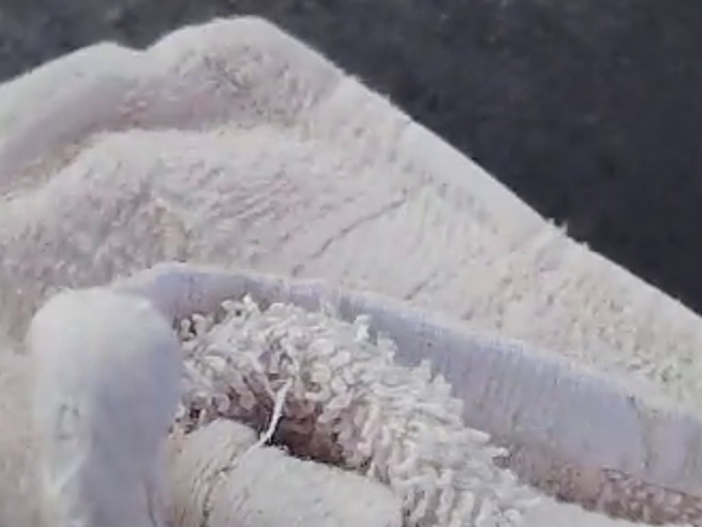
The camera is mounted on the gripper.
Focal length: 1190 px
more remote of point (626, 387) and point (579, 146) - Point (579, 146).
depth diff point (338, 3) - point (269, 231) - 39mm.
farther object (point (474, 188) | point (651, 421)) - Point (474, 188).
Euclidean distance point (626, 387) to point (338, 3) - 102mm.
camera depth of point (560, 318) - 176mm.
